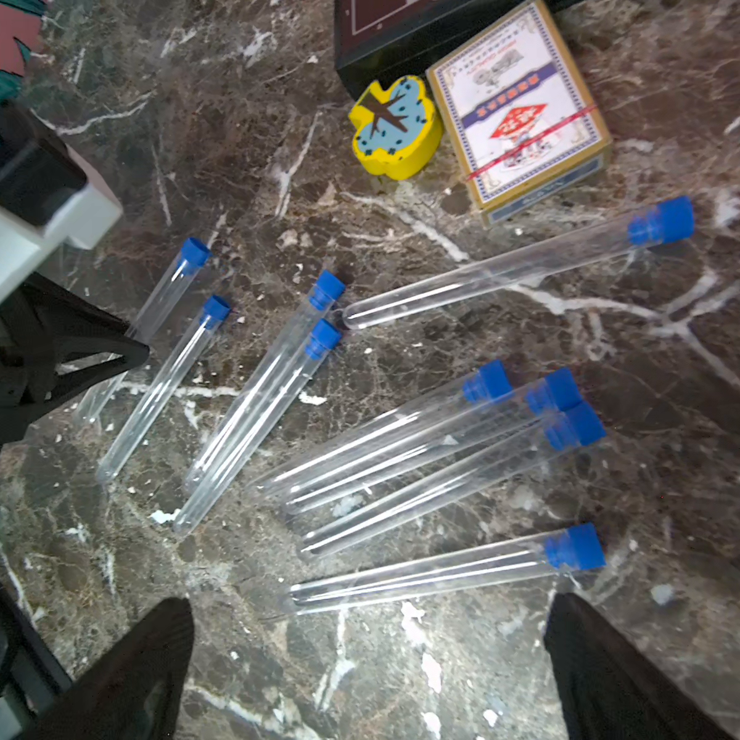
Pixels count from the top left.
Distance and direction, both horizontal and vertical, from the gripper's aim to the yellow flower-shaped block at pixel <394, 127>?
right: 0.6 in / up: 4.0 in
Should the TCP slide left or right to align with the blue stopper at pixel <575, 547>?
right
I'm aiming for the card box at pixel <520, 110>: left or right from here?
right
